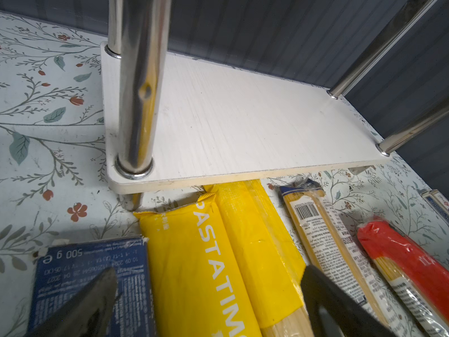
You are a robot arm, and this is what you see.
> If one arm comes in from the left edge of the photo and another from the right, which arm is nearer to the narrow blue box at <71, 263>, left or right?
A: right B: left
B
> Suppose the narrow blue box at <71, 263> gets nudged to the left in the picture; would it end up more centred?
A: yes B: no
B
